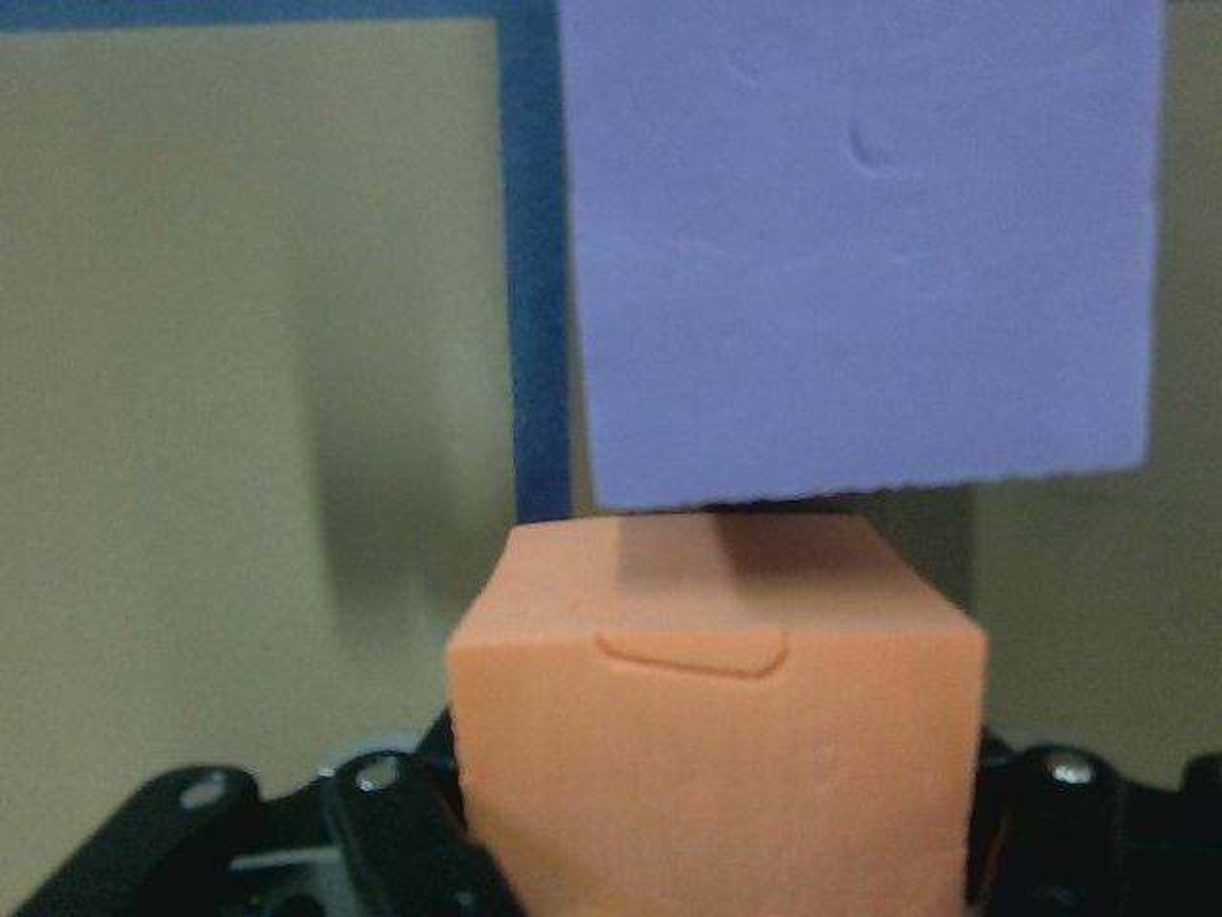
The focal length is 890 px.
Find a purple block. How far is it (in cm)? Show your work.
Position in the image: (860, 247)
Endpoints: (575, 255), (1154, 255)
Span in pixels = 1154 − 575 = 579 px
Actual span ≈ 5.8 cm
Depth = focal length × actual span ÷ span in pixels = 890 × 5.8 ÷ 579 = 8.9 cm
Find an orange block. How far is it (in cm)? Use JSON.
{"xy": [716, 736], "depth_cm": 10.4}
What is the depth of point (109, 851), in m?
0.095
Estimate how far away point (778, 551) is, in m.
0.134
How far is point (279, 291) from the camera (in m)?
0.154
